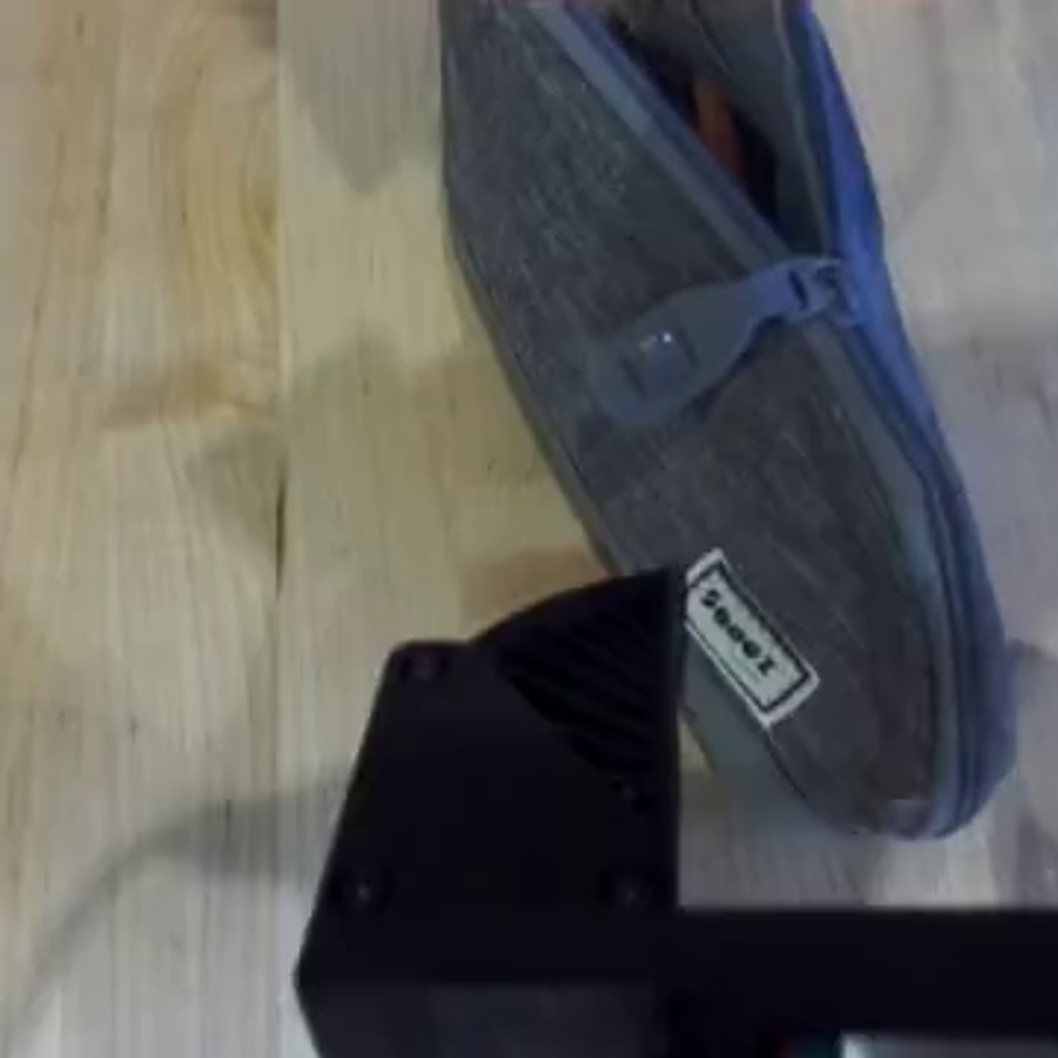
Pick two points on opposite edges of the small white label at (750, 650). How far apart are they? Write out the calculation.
True size ≈ 3.9 cm
Opposite edges: (690, 571), (795, 709)
Size in pixels = √((795 - 690)² + (709 - 571)²) = 173 px
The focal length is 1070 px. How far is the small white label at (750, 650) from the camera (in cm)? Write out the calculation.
Depth = focal length · true size / size in pixels = 1070 · 3.9 / 173 = 24.1 cm
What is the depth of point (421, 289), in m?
0.300
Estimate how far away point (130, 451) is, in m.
0.278
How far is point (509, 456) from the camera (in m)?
0.286
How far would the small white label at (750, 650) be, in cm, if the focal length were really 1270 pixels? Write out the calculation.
Depth = focal length · true size / size in pixels = 1270 · 3.9 / 173 = 28.6 cm
